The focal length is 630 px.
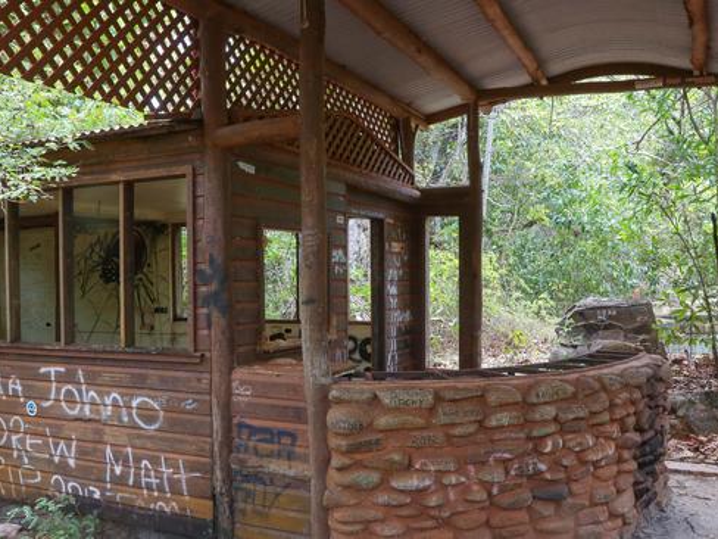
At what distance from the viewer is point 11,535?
492cm

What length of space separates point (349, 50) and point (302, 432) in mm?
3545

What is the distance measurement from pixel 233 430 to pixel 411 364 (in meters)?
4.14

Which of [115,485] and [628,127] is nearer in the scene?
[115,485]

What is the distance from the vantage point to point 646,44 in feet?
19.3

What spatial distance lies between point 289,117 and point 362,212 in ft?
9.72

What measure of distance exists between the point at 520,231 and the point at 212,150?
1325 centimetres

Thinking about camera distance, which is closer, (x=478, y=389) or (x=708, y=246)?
(x=478, y=389)

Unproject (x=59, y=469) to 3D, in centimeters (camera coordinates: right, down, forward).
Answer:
(-260, 173, 534)

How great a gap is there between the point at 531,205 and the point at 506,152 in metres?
1.48

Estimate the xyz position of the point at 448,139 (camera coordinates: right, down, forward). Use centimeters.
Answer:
(228, -335, 1623)

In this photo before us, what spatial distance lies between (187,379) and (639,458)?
3384mm

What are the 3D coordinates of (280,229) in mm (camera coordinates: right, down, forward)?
(-655, -335, 5173)

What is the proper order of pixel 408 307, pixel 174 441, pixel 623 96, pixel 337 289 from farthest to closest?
pixel 623 96
pixel 408 307
pixel 337 289
pixel 174 441

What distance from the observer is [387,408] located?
3.78 meters

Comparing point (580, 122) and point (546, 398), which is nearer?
point (546, 398)

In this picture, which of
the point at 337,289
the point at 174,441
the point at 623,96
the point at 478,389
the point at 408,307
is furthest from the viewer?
the point at 623,96

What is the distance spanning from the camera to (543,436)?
3.94 meters

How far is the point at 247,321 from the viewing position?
475 cm

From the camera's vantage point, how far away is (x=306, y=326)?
3.84m

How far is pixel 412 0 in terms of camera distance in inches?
189

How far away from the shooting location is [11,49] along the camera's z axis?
12.1ft

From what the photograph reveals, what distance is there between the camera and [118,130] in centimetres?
460
